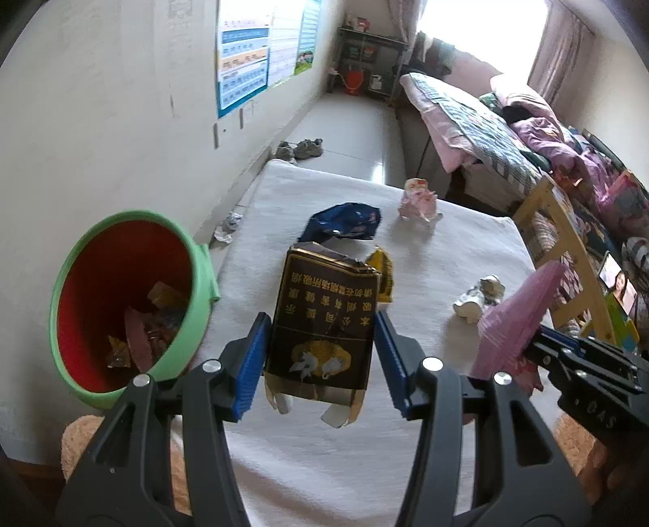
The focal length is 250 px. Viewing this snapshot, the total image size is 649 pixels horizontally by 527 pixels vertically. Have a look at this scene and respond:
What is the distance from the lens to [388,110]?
204.8 centimetres

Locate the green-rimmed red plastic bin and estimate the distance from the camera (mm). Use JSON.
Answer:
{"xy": [122, 304], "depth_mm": 308}

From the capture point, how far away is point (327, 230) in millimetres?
287

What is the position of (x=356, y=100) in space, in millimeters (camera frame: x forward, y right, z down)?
(2066, 319, -1491)

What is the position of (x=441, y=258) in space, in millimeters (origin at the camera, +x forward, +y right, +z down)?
(338, 174, 5)

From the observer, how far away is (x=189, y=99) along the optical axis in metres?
0.46

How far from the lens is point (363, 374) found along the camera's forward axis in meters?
0.10

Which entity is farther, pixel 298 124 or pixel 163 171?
pixel 298 124

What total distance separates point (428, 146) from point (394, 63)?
1.90 metres

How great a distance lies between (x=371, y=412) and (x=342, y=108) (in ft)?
7.04

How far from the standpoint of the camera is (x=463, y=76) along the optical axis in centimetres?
191.2

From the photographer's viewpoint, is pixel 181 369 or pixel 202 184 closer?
pixel 181 369

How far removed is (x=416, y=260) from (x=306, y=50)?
148.1 centimetres

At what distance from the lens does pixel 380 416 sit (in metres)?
0.20

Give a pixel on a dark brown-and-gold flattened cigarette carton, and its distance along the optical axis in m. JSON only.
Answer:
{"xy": [325, 320], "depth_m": 0.109}

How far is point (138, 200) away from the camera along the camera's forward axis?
0.42m

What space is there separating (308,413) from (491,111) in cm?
217.0

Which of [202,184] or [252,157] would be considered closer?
[202,184]

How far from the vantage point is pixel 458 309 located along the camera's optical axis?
27.5 centimetres
